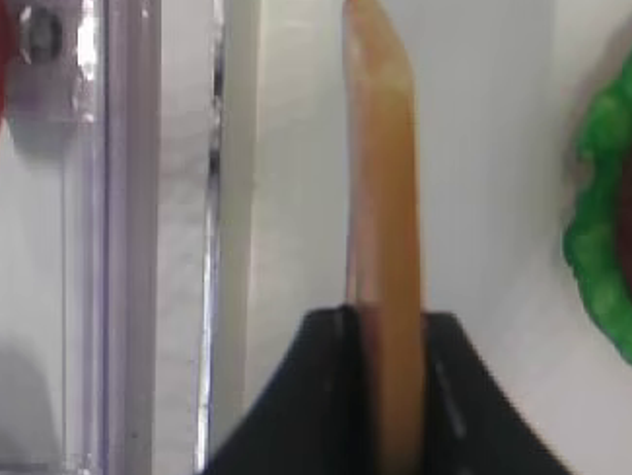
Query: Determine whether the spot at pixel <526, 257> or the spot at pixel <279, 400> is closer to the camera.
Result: the spot at pixel <279, 400>
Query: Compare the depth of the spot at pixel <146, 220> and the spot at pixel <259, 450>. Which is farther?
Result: the spot at pixel <146, 220>
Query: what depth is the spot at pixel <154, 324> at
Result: about 23.7 cm
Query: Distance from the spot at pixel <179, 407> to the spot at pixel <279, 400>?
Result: about 15.3 cm
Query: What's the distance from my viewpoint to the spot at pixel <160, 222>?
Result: about 22.8 cm
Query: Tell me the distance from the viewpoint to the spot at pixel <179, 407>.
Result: about 24.3 cm
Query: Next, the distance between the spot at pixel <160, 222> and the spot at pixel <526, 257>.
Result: about 9.1 cm
